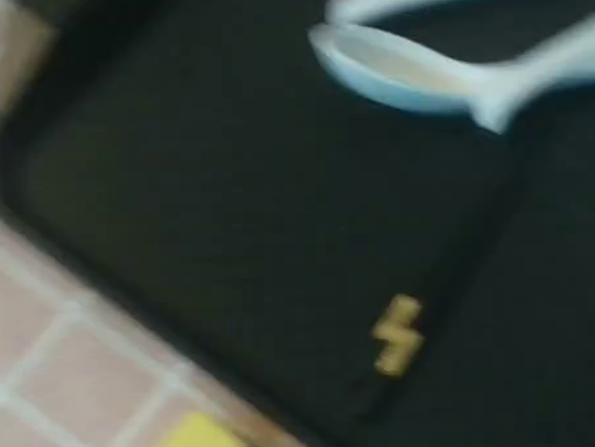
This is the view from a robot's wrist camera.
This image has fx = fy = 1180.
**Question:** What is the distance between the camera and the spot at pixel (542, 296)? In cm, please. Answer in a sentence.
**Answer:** Looking through the camera, the spot at pixel (542, 296) is about 46.4cm away.

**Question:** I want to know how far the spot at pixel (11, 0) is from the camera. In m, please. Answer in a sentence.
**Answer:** The spot at pixel (11, 0) has a depth from the camera of 0.472m.

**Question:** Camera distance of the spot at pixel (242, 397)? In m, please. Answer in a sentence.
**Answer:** The spot at pixel (242, 397) sits 0.448m from the camera.

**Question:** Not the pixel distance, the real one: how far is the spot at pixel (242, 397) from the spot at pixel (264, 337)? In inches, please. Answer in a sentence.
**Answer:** In the real scene, the spot at pixel (242, 397) and the spot at pixel (264, 337) are separated by 1.0in, point to point.

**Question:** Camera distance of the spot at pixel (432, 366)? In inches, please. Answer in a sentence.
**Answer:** Relative to the camera, the spot at pixel (432, 366) sits at a depth of 17.9in.

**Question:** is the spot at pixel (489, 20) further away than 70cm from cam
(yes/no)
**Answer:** No.

